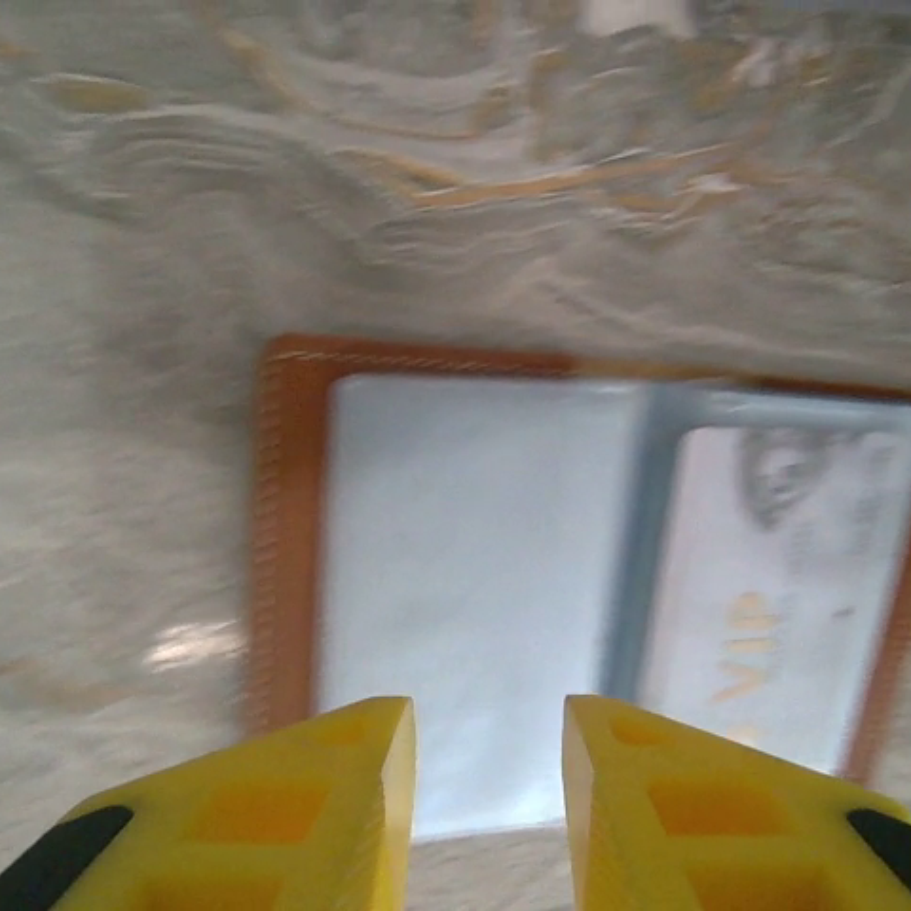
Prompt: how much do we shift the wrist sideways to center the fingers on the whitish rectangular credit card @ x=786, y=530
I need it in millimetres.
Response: right: 63 mm

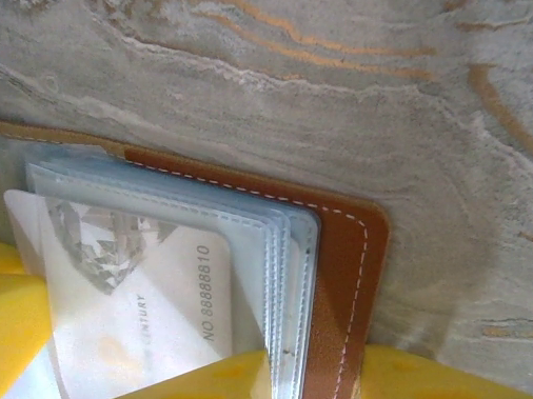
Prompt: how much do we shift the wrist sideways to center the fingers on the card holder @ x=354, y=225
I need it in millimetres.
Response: right: 7 mm

